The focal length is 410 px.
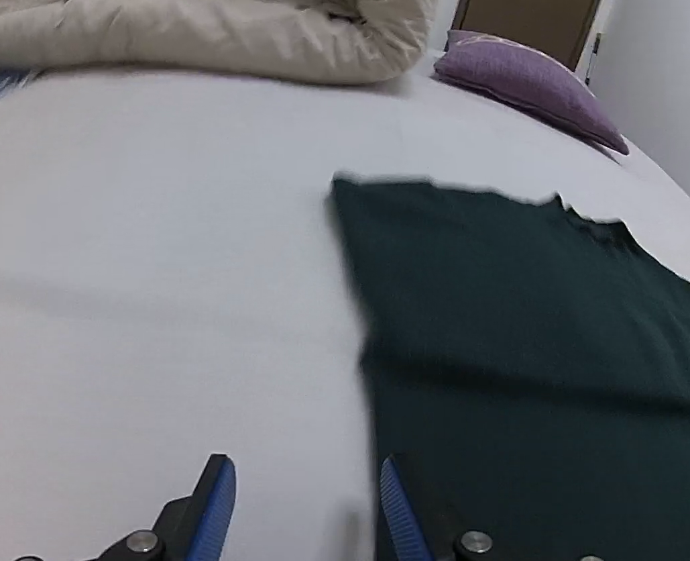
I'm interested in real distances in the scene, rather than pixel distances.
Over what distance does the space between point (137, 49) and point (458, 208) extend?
46.9 centimetres

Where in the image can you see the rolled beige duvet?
(205, 5)

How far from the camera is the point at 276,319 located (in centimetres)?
18.5

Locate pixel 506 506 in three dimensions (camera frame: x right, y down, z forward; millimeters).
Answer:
(64, 83, 132)

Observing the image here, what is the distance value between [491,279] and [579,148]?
0.564 metres

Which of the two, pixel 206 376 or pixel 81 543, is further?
pixel 206 376

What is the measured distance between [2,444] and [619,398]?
0.291 meters

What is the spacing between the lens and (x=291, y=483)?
12.9 cm

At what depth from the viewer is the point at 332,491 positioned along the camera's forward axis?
0.130 m

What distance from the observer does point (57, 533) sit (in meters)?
0.092

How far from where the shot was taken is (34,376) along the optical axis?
0.133m

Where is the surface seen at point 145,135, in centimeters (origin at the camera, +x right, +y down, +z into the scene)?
(-16.4, -13.1, 30.8)

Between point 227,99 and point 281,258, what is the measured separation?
0.888ft

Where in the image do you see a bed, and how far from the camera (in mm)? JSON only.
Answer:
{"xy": [90, 321], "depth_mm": 161}

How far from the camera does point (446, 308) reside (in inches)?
7.83

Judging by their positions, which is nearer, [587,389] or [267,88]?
[587,389]

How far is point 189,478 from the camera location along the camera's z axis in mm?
121

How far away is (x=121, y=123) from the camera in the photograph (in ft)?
1.071

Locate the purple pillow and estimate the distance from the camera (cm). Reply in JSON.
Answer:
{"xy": [526, 86], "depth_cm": 65.8}

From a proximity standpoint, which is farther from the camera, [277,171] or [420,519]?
[277,171]
